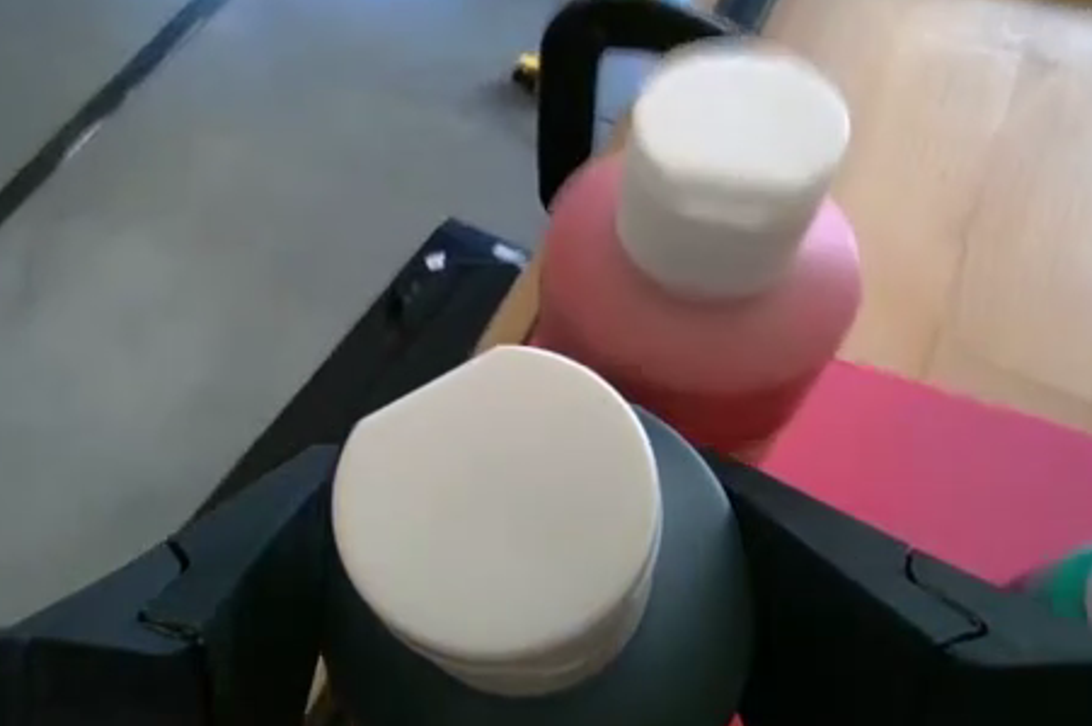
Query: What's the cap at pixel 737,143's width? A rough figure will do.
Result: 3 centimetres.
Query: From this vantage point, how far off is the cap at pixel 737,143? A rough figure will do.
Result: 10 centimetres.
